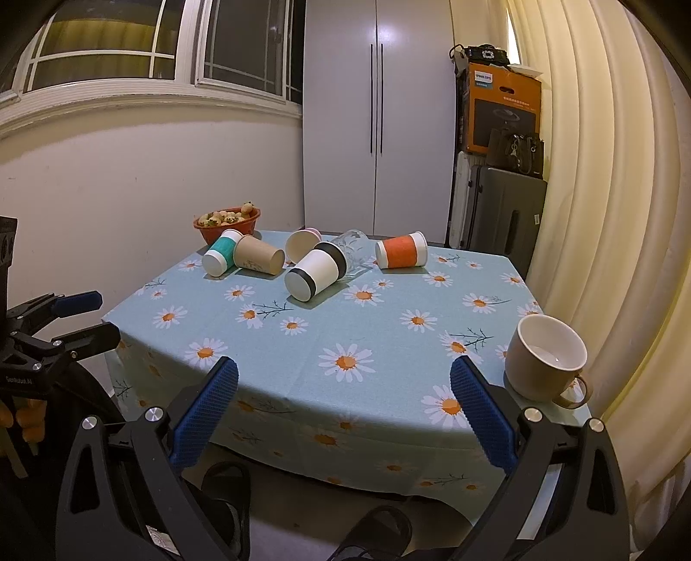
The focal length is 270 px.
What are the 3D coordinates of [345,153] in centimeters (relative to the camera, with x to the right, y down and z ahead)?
(2.2, -87.7, 159.5)

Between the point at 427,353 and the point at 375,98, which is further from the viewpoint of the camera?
the point at 375,98

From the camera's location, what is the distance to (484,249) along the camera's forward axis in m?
1.181

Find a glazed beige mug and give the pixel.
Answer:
(545, 357)

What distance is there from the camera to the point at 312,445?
296 millimetres

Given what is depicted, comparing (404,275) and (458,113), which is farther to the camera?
(458,113)

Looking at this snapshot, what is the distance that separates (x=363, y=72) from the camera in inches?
50.59

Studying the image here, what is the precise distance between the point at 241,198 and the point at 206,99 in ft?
1.766

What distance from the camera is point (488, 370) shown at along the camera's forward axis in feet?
0.921

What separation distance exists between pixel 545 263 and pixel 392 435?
1.230 m

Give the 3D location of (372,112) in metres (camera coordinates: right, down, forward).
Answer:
(0.197, -1.109, 1.415)

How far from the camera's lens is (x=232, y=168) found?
3.490 ft

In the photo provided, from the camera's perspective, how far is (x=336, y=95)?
140.7cm

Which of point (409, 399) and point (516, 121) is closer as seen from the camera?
point (409, 399)

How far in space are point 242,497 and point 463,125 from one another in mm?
1896

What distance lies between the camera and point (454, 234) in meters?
1.572

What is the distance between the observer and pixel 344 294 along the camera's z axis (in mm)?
445

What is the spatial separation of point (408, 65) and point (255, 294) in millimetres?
1689
